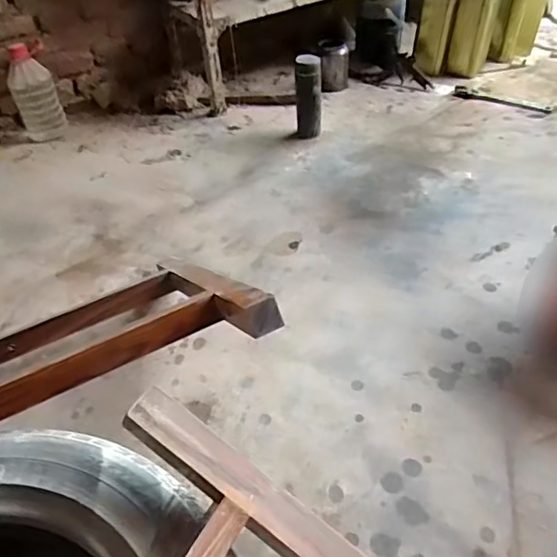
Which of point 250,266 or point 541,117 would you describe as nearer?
point 250,266

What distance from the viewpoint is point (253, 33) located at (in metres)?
1.92

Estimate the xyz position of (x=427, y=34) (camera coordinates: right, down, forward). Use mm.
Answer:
(449, -738, 1595)

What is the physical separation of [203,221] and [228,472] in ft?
2.54

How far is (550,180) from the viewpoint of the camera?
4.063 feet

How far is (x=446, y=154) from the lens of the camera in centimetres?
134.0

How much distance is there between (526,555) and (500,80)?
1411 mm

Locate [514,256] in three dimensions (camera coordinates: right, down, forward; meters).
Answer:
(0.473, -0.045, 1.057)

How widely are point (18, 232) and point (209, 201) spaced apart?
1.430 feet

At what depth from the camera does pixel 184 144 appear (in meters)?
1.46

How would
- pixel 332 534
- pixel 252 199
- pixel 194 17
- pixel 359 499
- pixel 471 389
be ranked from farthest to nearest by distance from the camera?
pixel 194 17 → pixel 252 199 → pixel 471 389 → pixel 359 499 → pixel 332 534

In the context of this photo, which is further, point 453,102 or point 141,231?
point 453,102

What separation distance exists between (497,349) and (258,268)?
18.72 inches

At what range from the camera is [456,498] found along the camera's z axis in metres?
0.72

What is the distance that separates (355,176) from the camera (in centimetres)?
128.7

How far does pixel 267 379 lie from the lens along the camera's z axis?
87.3cm

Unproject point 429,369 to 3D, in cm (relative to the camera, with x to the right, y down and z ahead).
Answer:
(24.9, 15.0, 87.3)

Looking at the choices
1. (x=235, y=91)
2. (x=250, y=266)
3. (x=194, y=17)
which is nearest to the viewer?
(x=250, y=266)

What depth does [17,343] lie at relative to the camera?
0.86m

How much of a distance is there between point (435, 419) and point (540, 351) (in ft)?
0.83

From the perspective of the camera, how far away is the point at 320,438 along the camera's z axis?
2.617ft

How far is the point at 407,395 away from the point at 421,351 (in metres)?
0.10
